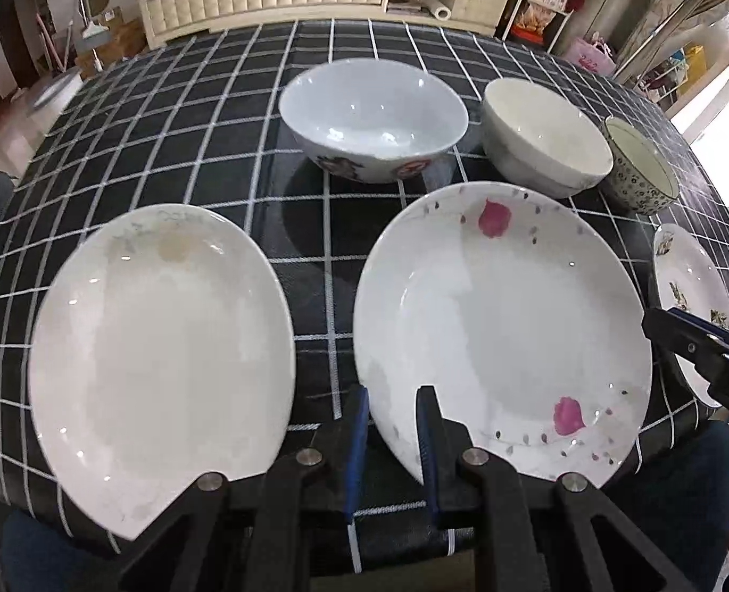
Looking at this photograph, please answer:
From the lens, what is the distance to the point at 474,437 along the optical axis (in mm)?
143

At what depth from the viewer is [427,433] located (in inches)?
3.58

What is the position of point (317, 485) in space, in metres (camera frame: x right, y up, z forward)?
(-0.012, -0.047, 0.070)

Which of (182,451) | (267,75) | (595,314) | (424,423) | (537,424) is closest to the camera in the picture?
(424,423)

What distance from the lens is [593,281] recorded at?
172mm

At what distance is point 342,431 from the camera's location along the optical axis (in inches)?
3.59

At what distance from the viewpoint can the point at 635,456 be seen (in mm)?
143

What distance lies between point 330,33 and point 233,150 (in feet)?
0.779

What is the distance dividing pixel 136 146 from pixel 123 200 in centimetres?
6.4

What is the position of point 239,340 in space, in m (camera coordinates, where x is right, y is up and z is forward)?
(-0.060, -0.021, 0.146)

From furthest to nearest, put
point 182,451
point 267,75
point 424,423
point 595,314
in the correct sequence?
1. point 267,75
2. point 595,314
3. point 182,451
4. point 424,423

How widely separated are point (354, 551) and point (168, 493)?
0.303 feet

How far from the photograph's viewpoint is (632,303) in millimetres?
151

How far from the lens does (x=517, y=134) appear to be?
164 mm

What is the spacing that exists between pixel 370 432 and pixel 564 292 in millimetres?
145

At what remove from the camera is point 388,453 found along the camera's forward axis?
0.470 ft

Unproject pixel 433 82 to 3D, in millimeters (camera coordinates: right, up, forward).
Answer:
(43, 146, 184)

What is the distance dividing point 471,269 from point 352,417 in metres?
0.115

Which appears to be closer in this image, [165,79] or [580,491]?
[580,491]

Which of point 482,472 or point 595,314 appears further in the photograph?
point 595,314

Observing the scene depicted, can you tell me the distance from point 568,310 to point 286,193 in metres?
0.193

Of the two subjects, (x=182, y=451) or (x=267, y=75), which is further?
(x=267, y=75)

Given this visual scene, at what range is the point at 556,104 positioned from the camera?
0.655 feet
